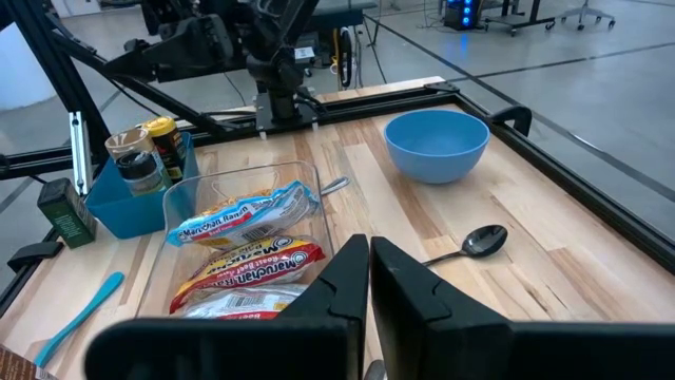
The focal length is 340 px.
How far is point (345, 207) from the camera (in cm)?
49.5
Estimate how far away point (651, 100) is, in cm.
259.5
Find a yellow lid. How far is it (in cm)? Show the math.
Location: (160, 126)
Opposite edges: (148, 130), (174, 121)
Span in pixels = √((174 − 148)² + (130 − 121)²) = 28 px
True span ≈ 3.9 cm
Distance = focal length × true span ÷ span in pixels = 340 × 3.9 ÷ 28 = 47.4 cm
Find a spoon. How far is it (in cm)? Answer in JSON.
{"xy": [483, 242], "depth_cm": 39.0}
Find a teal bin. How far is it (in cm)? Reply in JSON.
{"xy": [130, 214], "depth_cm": 45.3}
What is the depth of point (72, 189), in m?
0.466
